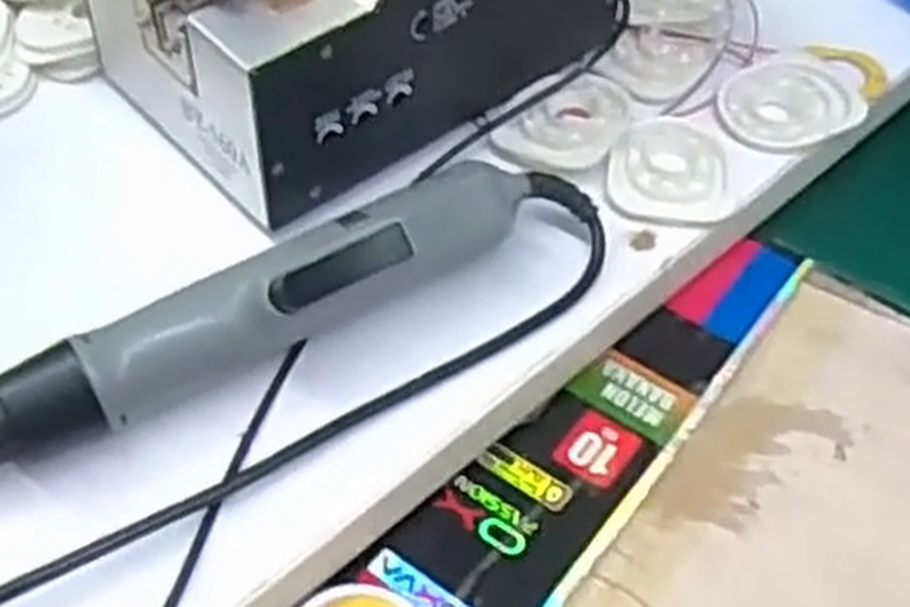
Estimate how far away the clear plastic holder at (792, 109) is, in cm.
48.6
